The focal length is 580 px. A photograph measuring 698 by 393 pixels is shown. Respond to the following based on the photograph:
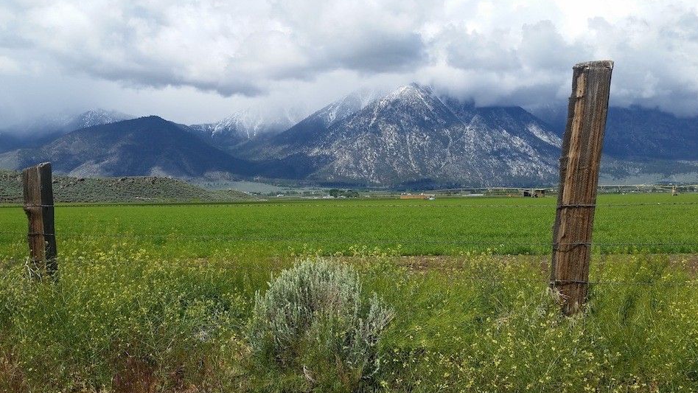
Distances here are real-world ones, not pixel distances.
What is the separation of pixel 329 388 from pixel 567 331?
224cm

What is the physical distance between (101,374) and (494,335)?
3855mm

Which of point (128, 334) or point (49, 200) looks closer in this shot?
point (128, 334)

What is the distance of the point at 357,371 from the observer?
5.12m

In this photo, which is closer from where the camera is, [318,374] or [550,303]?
[318,374]

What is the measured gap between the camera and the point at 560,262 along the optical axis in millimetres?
6435

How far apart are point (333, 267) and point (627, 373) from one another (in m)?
2.97

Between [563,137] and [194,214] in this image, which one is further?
[194,214]

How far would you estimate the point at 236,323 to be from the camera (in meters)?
6.23

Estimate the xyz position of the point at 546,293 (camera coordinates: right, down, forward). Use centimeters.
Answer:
(209, 103, 633)

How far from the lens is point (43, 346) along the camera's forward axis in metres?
5.83

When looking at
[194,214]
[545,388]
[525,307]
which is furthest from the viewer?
[194,214]

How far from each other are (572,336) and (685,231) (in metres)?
31.4

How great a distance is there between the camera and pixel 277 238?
26.0 meters

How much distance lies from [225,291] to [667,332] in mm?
4834

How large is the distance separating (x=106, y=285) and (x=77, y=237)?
543cm

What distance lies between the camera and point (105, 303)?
20.1 feet

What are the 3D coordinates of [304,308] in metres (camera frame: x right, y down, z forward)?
(-0.45, 1.14, 5.87)

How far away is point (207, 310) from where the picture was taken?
254 inches

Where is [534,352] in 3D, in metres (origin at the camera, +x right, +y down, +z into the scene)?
(1.55, 1.31, 5.00)

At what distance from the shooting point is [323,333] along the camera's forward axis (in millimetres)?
5396

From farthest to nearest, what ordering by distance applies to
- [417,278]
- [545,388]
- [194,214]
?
1. [194,214]
2. [417,278]
3. [545,388]

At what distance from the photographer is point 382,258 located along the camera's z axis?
23.8 feet
